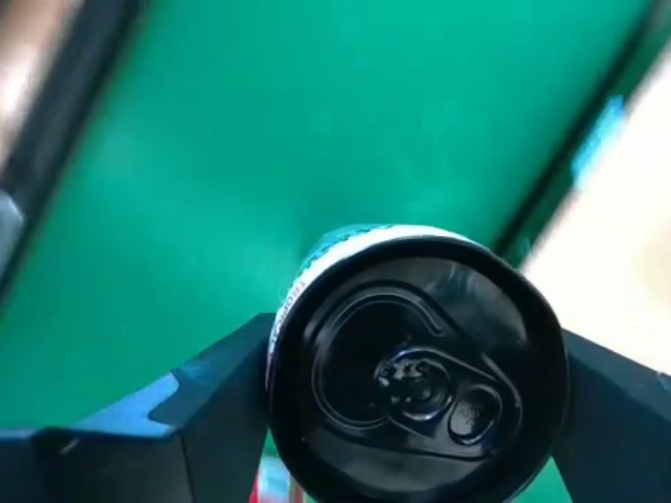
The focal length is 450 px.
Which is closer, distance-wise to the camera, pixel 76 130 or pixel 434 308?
pixel 434 308

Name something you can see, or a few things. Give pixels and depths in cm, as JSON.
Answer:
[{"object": "slim silver can", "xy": [414, 366], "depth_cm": 8.3}]

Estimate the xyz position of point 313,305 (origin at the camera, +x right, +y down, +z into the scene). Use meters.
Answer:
(-0.004, 0.010, 0.083)

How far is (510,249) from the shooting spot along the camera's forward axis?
229 millimetres

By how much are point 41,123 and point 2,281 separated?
0.277 ft

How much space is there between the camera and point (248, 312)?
254 mm

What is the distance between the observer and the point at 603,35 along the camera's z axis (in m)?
0.23

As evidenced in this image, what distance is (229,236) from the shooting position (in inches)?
9.61

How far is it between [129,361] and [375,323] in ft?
0.71

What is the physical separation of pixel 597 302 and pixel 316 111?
0.17 metres

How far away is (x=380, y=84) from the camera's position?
0.770ft

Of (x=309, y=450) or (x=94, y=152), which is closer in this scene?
(x=309, y=450)

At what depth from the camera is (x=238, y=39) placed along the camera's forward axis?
0.745 ft

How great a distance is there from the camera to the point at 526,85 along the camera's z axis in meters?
0.24

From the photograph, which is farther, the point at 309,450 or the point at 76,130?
the point at 76,130

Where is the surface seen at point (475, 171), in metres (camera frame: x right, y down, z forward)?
(0.077, -0.044, 0.246)

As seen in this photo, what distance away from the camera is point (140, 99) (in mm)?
231

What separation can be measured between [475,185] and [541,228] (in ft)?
0.16
